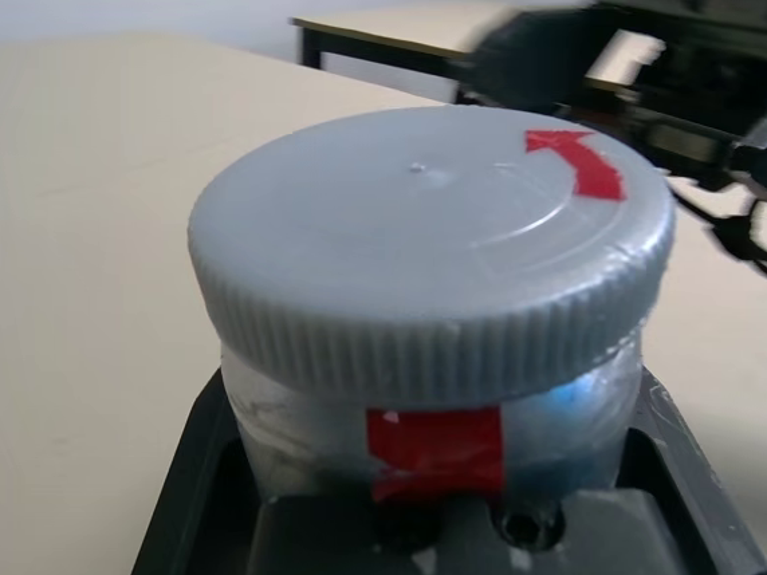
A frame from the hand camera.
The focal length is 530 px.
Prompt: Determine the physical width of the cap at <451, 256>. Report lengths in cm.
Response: 5.5 centimeters wide.

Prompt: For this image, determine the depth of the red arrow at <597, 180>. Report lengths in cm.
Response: I'd estimate 6.8 centimeters.

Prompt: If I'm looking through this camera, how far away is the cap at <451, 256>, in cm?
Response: It's about 5.6 centimeters away.

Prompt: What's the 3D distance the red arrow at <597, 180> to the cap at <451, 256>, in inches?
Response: 1.0 inches

